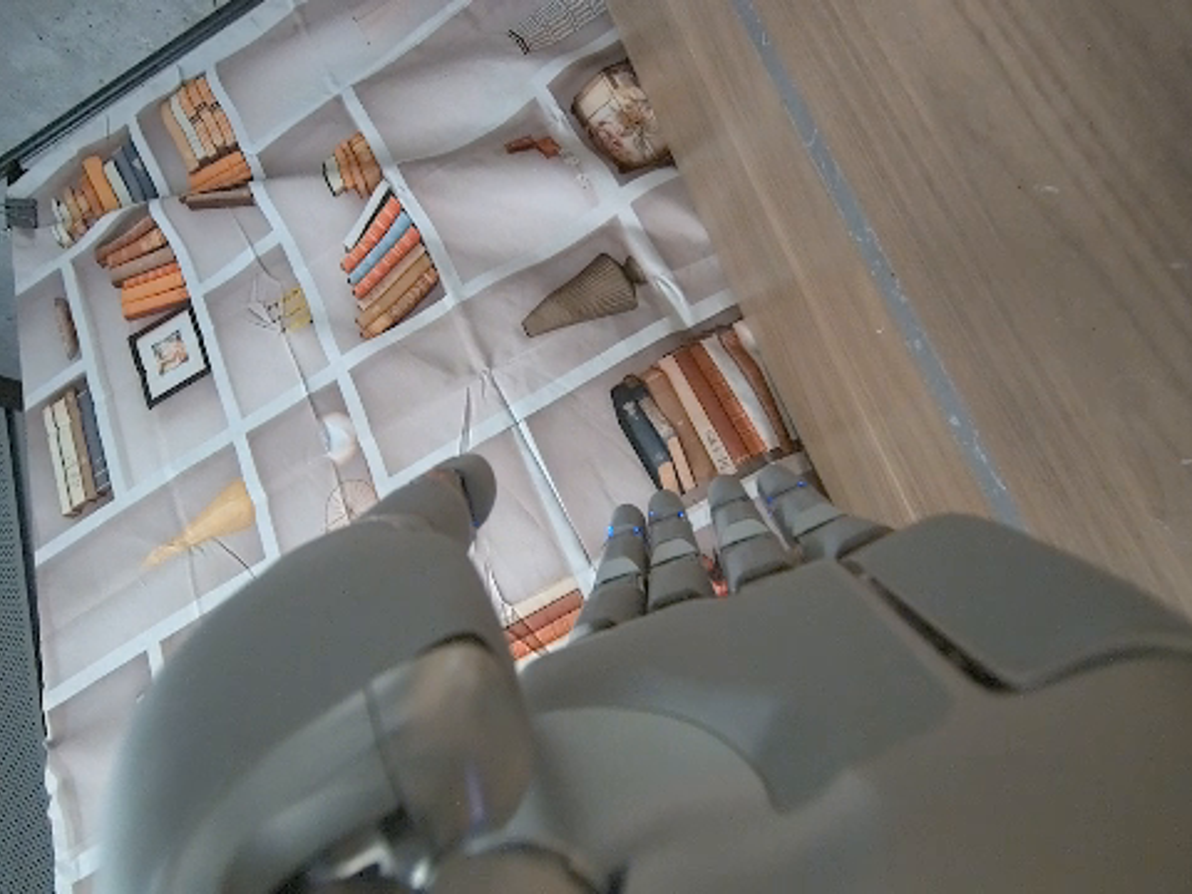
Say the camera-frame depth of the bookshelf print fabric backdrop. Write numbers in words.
Sixty-seven centimetres.
